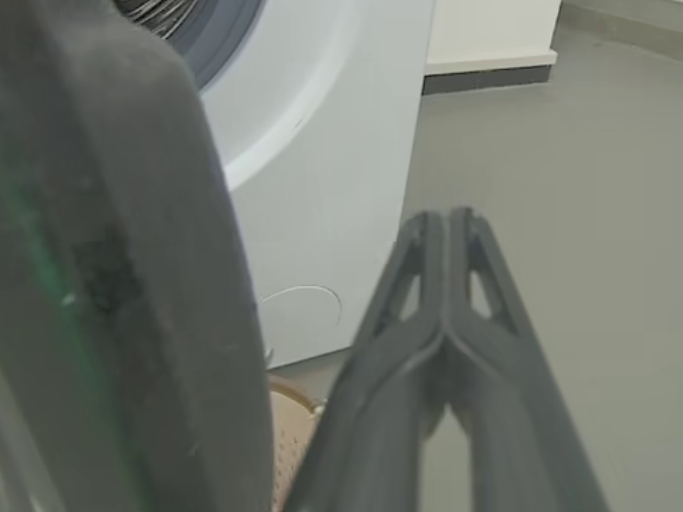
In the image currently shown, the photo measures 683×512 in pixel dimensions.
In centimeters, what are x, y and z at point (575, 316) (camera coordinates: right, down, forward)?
(30.7, 8.1, 88.7)

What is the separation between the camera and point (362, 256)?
2.365 feet

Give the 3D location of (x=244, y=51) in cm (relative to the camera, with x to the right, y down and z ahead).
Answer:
(-7.4, -15.8, 53.7)

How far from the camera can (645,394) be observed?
0.792m

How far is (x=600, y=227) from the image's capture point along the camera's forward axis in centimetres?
103.4

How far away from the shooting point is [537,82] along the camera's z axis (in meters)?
1.415

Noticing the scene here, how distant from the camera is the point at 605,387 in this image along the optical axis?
801 mm

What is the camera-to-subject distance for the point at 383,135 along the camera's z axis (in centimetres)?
62.3

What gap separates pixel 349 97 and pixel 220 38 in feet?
0.388

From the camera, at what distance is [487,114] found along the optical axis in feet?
4.218

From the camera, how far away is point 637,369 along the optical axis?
0.823 metres

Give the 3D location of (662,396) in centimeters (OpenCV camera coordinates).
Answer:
(38.2, 17.1, 79.4)

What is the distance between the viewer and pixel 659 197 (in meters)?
1.113
